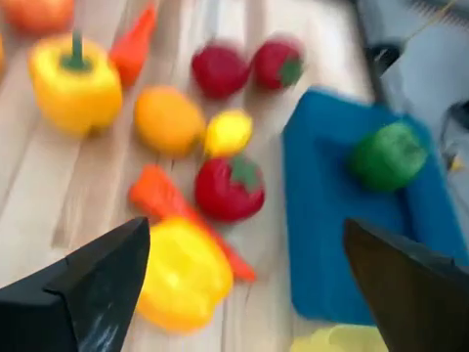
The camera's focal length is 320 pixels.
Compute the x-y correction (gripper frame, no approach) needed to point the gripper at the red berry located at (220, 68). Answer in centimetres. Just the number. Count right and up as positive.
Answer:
[-1, 5]
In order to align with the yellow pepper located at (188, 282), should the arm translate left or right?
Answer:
left
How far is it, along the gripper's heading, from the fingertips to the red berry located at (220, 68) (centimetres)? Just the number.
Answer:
28
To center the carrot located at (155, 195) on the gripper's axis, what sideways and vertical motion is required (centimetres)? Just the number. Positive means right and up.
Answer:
[-7, -6]
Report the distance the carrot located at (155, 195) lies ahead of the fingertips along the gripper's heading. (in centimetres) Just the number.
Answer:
17
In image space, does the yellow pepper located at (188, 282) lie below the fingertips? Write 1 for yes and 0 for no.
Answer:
1
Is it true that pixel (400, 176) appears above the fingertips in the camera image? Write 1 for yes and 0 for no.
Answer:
1
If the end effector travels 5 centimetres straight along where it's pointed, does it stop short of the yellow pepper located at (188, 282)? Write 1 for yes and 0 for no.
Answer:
1
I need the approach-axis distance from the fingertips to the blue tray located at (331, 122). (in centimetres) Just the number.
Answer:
32
